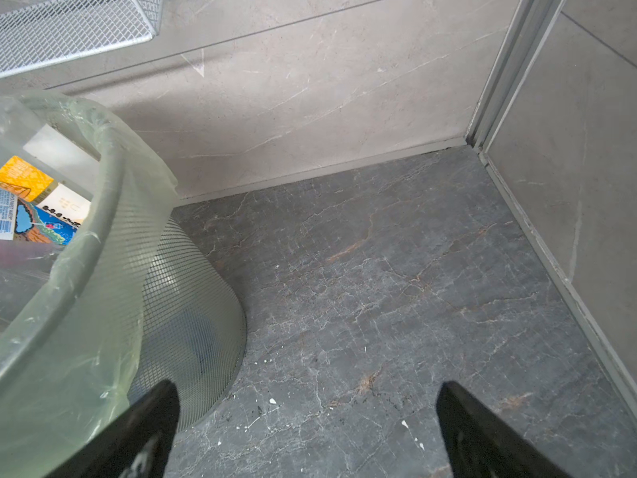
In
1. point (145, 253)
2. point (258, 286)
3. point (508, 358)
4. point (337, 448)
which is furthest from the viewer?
point (258, 286)

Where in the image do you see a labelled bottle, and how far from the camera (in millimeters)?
(5, 207), 221 millimeters

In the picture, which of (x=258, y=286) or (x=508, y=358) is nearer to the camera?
(x=508, y=358)

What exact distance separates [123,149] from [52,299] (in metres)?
0.096

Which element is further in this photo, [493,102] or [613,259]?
[493,102]

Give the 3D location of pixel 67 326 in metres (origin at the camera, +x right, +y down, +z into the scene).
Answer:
(-0.115, 0.038, 0.118)

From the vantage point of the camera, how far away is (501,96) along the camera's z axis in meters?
0.453

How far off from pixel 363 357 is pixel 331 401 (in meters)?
0.064

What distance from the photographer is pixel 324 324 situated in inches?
14.95

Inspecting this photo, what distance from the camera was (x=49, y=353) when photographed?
0.113m

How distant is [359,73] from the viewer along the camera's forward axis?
40.3cm

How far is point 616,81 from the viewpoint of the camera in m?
0.307

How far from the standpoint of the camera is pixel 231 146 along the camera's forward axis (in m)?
0.467

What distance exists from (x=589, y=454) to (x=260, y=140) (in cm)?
56.0

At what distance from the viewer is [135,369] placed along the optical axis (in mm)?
166

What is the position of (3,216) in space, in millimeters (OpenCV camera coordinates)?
(-269, -18, 217)

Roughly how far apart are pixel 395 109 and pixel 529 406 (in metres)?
0.426

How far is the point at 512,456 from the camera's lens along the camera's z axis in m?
0.063
